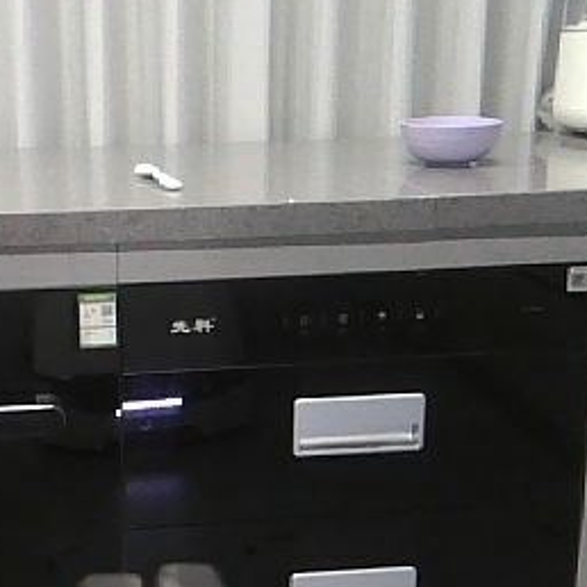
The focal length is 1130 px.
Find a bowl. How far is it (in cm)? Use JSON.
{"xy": [447, 137], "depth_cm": 148.5}
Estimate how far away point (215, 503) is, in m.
1.402
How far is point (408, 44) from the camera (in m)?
1.877
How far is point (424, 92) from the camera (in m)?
1.945
